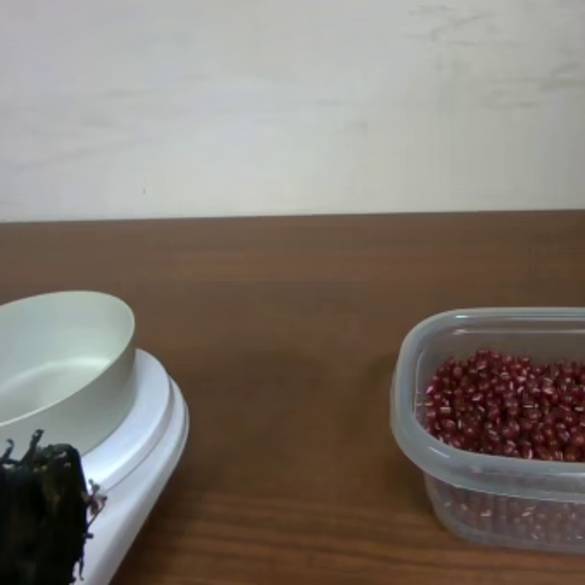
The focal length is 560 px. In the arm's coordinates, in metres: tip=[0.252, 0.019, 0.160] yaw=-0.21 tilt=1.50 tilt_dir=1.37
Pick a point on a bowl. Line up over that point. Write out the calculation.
Bowl: at (25, 370)
Going straight down, the gripper lands: below the picture
Gap right in the picture ≈ -0.217 m
Gap up in the picture ≈ 0.200 m
Picture right, in the arm's axes = (cos(yaw), sin(yaw)) = (cos(-0.21), sin(-0.21)) = (0.978, -0.208)
Picture up, in the arm's axes = (-sin(yaw), cos(yaw)) = (0.208, 0.978)
Move = gap right × picture right + gap up × picture up = -0.217 × (0.978, -0.208) + 0.200 × (0.208, 0.978) = (-0.171, 0.241) m
New position = tip + move = (0.252, 0.019) + (-0.171, 0.241) = (0.081, 0.260) m
Length of the move = √((-0.171)² + 0.241²) = 0.296 m
Lined up to begin with (within 0.02 m)? 0.296 ≥ 0.02, so no
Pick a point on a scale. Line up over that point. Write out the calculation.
Scale: at (132, 461)
Going straight down, the gripper lands: below the picture
Gap right in the picture ≈ -0.132 m
Gap up in the picture ≈ 0.139 m
Picture right, in the arm's axes = (cos(yaw), sin(yaw)) = (cos(-0.21), sin(-0.21)) = (0.978, -0.208)
Picture up, in the arm's axes = (-sin(yaw), cos(yaw)) = (0.208, 0.978)
Move = gap right × picture right + gap up × picture up = -0.132 × (0.978, -0.208) + 0.139 × (0.208, 0.978) = (-0.100, 0.163) m
New position = tip + move = (0.252, 0.019) + (-0.100, 0.163) = (0.152, 0.182) m
Length of the move = √((-0.100)² + 0.163²) = 0.191 m
Lined up to begin with (within 0.02 m)? 0.191 ≥ 0.02, so no
